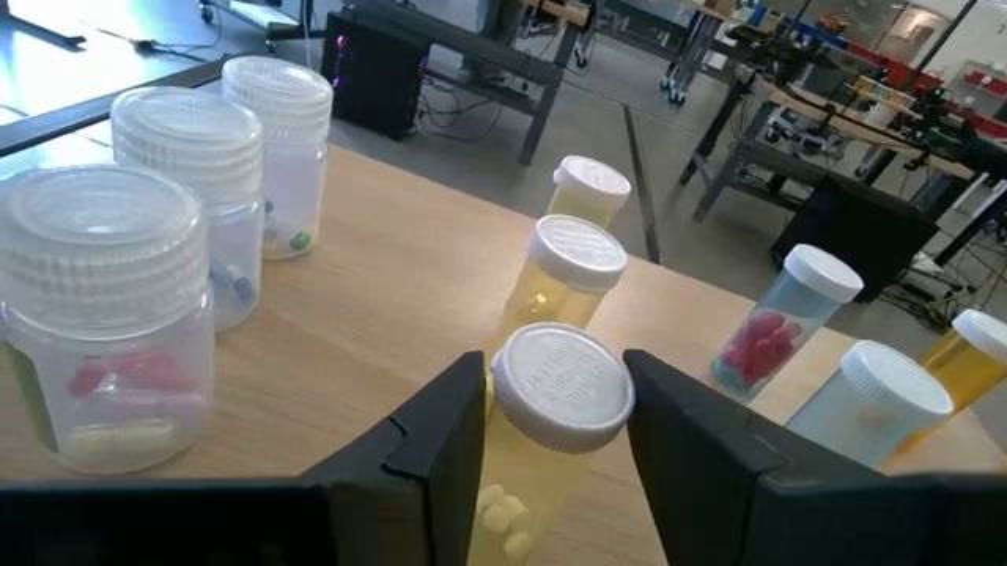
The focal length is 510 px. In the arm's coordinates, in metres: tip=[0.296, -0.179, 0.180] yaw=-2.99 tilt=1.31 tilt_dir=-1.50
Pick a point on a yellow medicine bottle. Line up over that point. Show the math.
Yellow medicine bottle: pixel (562, 385)
Where the gripper would land: (562, 370)
Offset right in the picture ≈ -0.004 m
Offset up in the picture ≈ -0.015 m
Picture right, in the arm's axes = (cos(yaw), sin(yaw)) = (cos(-2.99), sin(-2.99)) = (-0.989, -0.151)
Picture up, in the arm's axes = (-sin(yaw), cos(yaw)) = (0.151, -0.989)
Move = offset right * picture right + offset up * picture up = -0.004 * (-0.989, -0.151) + (-0.015) * (0.151, -0.989) = (0.002, 0.015) m
Target = tip + move = (0.296, -0.179) + (0.002, 0.015) = (0.298, -0.164) m
Distance to move = sqrt(0.002^2 + 0.015^2) = 0.015 m
Lined up before the move (within 0.02 m)? 0.015 < 0.02, so yes
